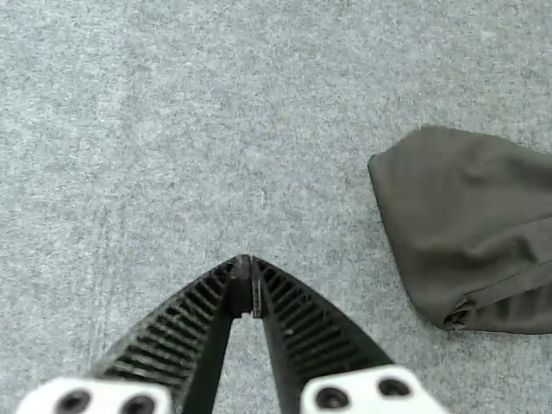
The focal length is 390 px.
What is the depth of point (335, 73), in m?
0.36
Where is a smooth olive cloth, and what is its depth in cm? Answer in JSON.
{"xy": [464, 197], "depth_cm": 33.3}
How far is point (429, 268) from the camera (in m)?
0.32
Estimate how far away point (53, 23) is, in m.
0.36
